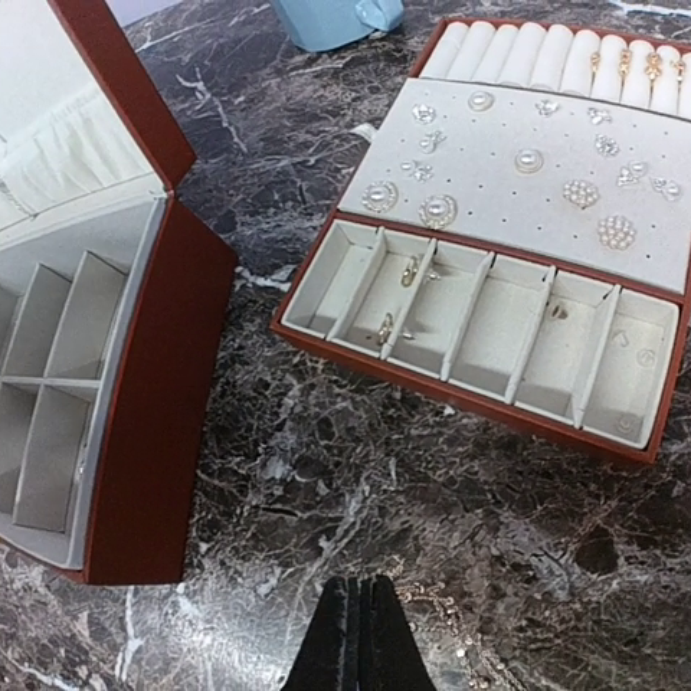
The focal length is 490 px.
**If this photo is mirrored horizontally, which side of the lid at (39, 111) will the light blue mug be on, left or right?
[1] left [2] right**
1

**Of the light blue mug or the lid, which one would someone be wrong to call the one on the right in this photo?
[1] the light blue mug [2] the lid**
2

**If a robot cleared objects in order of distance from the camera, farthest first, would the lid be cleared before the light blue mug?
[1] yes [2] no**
2

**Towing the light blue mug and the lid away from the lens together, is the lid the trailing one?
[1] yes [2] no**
1

